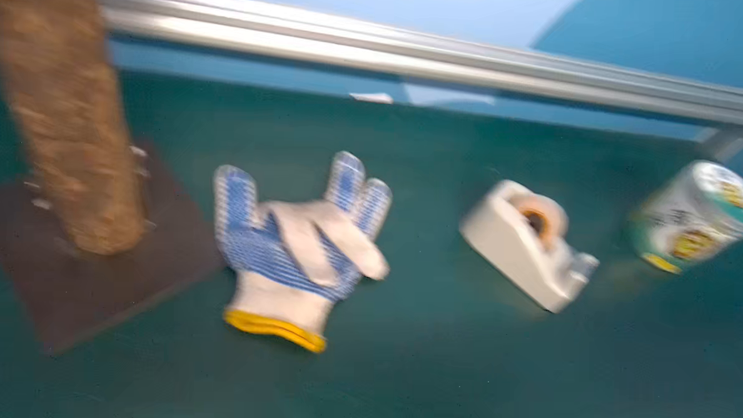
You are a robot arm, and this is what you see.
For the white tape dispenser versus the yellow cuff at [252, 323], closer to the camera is the yellow cuff.
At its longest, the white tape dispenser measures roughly 11.1 centimetres.
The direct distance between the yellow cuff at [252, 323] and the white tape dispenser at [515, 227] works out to 24.2 centimetres.
